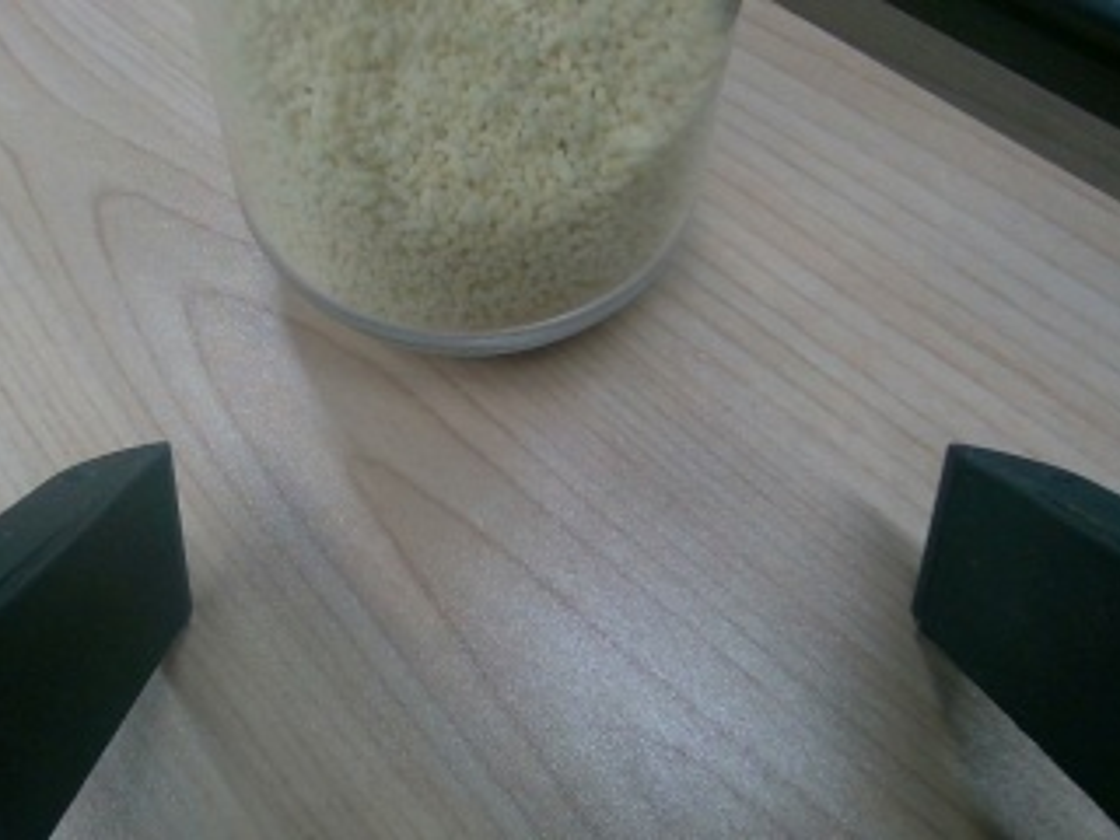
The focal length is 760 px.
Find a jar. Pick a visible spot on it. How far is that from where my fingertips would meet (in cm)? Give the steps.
Where the fingertips would meet: at (542, 464), depth ≈ 11.2 cm
Jar: at (470, 134), depth ≈ 8.9 cm
Forward = object depth - fingertip depth = 8.9 - 11.2 = -2.3 cm
Right of the fingertips ≈ -1.0 cm
Down from the fingertips ≈ -4.0 cm
Total distance = √(forward² + right² + down²) = √((-2.3)² + (-1.0)² + (-4.0)²) = 4.7 cm
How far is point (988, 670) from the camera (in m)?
0.078
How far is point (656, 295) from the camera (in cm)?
12.9
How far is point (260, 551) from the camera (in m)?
0.108
